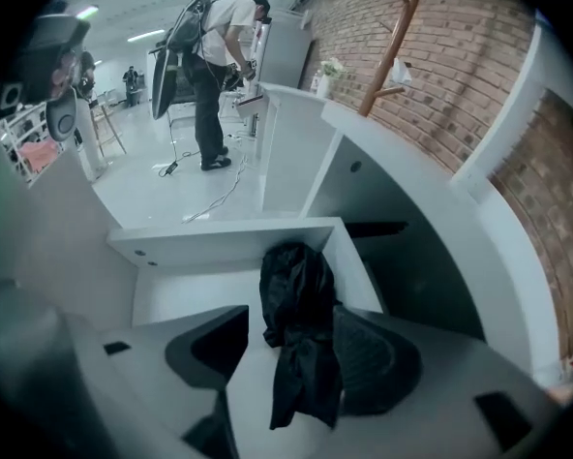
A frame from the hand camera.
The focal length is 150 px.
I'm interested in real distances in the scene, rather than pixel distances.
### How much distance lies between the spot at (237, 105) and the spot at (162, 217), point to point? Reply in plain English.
In the real scene, the spot at (237, 105) and the spot at (162, 217) are separated by 1.162 meters, point to point.

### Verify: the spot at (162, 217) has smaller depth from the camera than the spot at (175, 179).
yes

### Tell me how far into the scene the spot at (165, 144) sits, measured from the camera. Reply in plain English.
From the lens, the spot at (165, 144) is about 1.370 meters away.

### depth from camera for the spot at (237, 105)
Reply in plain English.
Looking through the camera, the spot at (237, 105) is about 1.087 meters away.

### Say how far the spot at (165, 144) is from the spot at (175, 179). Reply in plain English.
The spot at (165, 144) and the spot at (175, 179) are 0.896 meters apart.

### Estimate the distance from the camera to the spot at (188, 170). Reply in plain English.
The estimated depth of the spot at (188, 170) from the camera is 1.146 meters.

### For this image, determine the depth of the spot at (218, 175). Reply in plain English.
The spot at (218, 175) has a depth from the camera of 1.186 meters.

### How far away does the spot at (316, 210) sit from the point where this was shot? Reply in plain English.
The distance between the lens and the spot at (316, 210) is 0.217 meters.

